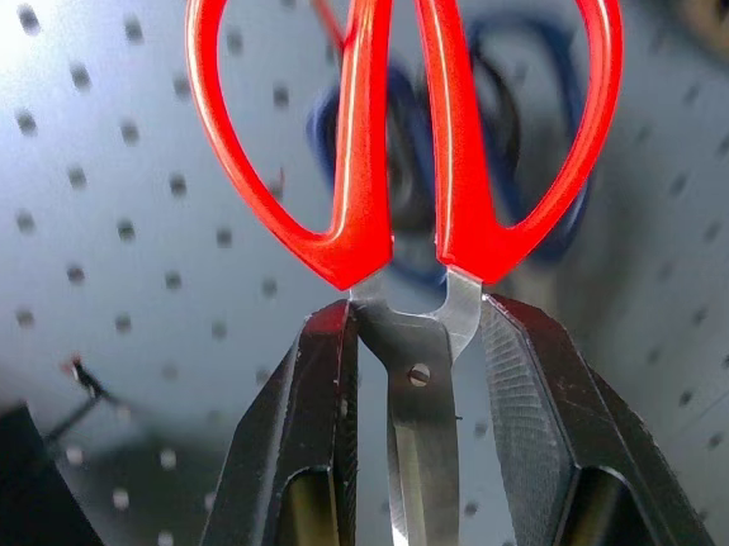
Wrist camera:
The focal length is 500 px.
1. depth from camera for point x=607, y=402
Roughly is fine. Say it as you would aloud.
three inches
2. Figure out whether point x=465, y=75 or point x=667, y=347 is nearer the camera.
point x=465, y=75
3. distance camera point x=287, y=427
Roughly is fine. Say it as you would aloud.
three inches
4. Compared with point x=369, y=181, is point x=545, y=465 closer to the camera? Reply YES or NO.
YES
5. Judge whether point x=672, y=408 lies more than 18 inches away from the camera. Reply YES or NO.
NO
